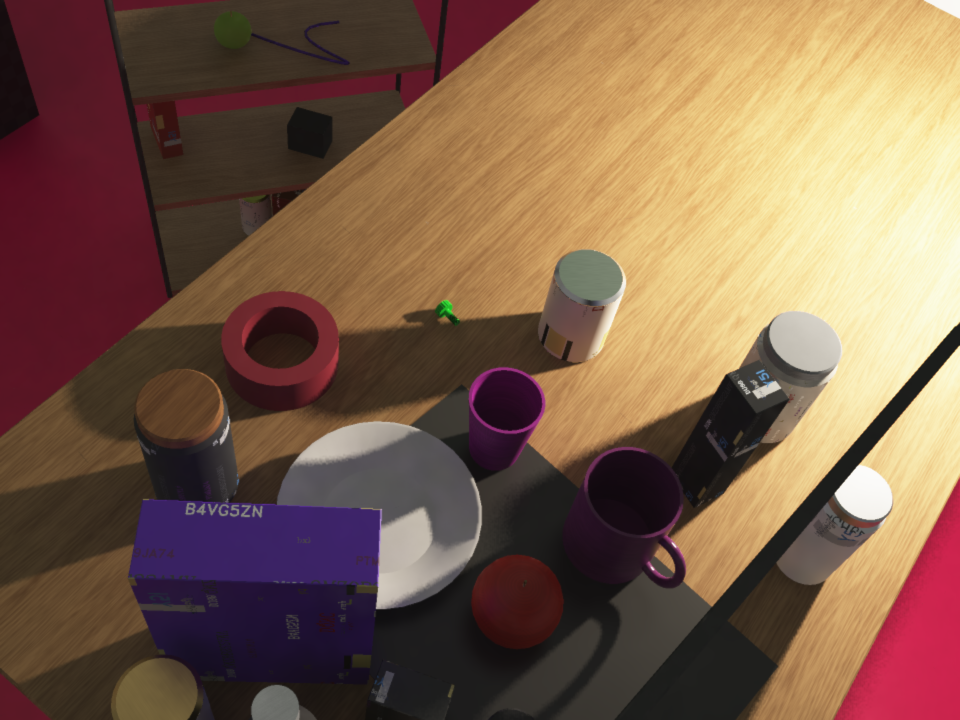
Need to know if the surface at column 101, row 310 is further from the camera than the box @ column 728, row 432. Reply YES or NO. -> YES
How far away does the mug @ column 631, row 508 sit from the point where this was shot? -> 103.1cm
need distance the box @ column 728, row 432 to the jar @ column 839, row 528 -> 12.6cm
Using depth, how far is the mug @ column 631, row 508 from the surface at column 101, row 310? -> 149.2cm
Report the point-to-point distance between the surface at column 406, row 503 and the surface at column 680, row 506. -> 26.2cm
what depth is the surface at column 680, row 506 at -> 92.3cm
